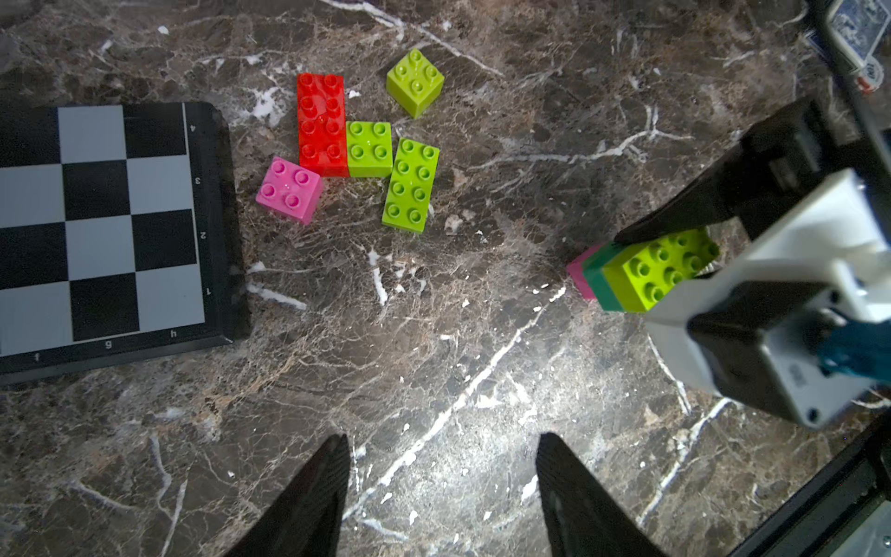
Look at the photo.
If only the right half of the picture were kept, would the pink square at column 287, row 189 be cropped out?
Answer:
yes
Seen from the wrist camera, if the gripper carried a box over to the pink square at column 287, row 189, which way would the gripper move, left or right?
Answer:
left
Suppose each object is pasted where the other one was. Is the green block at column 646, row 275 now to the right or left of the lone lime square at column 414, row 81?
Answer:
left
Would a line sliding down from the top of the photo reach the lone lime square at column 414, row 81 before the green block at column 646, row 275?
Answer:
yes
